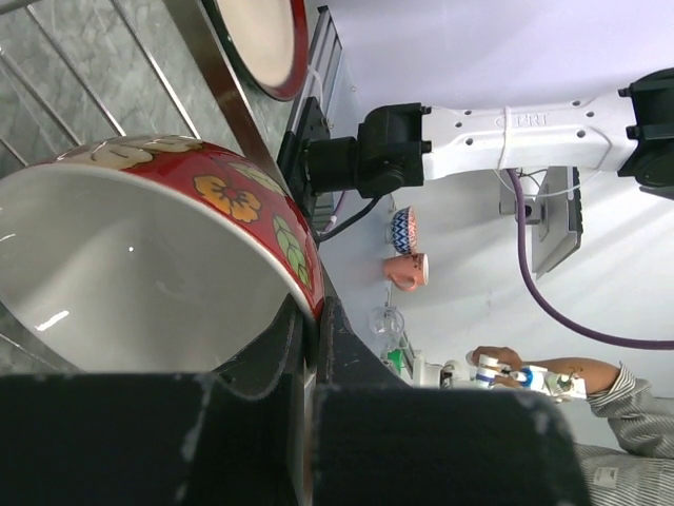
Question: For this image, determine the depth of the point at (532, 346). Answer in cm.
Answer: Roughly 183.9 cm.

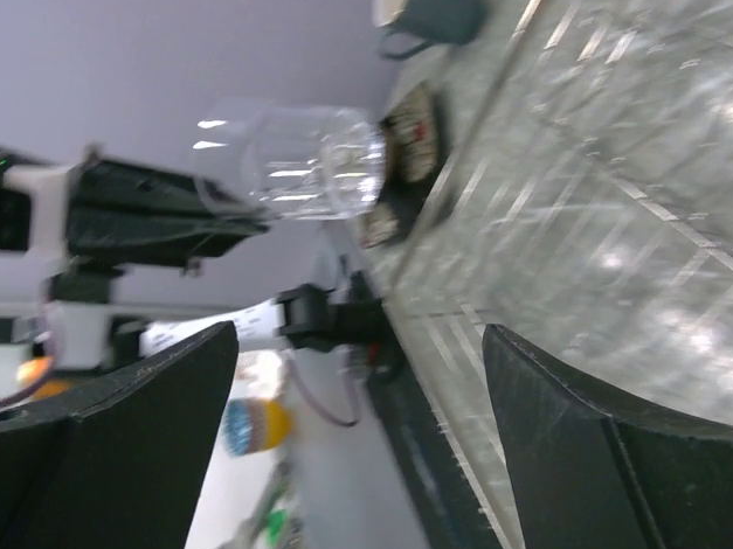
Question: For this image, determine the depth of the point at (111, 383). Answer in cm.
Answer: Roughly 9.2 cm.

